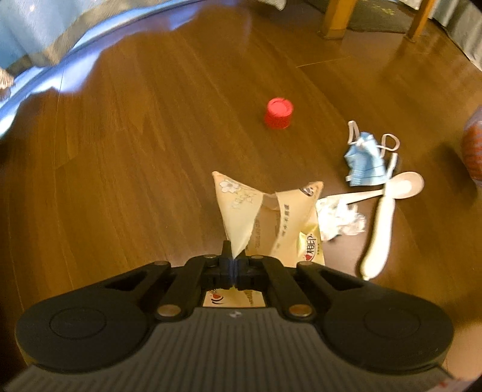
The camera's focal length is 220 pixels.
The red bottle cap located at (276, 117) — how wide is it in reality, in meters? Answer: 0.031 m
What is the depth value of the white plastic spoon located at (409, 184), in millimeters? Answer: 236 mm
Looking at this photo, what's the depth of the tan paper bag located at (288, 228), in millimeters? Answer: 139 mm
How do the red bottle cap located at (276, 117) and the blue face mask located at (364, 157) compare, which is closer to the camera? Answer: the blue face mask
